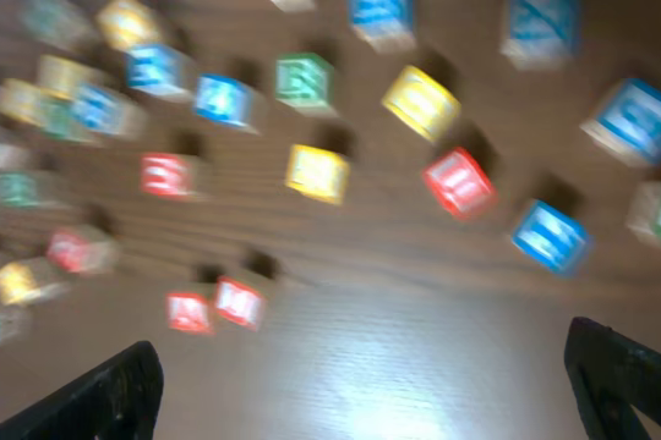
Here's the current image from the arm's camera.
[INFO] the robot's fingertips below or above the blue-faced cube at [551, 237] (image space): Below
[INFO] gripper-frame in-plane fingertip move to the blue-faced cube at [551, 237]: Right 4.7 in and down 1.5 in
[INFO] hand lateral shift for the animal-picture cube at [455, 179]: Right 2.5 in
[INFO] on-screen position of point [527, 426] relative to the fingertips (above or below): Below
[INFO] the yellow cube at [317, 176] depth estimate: 10.5 in
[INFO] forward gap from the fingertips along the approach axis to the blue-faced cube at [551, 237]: 5.4 in
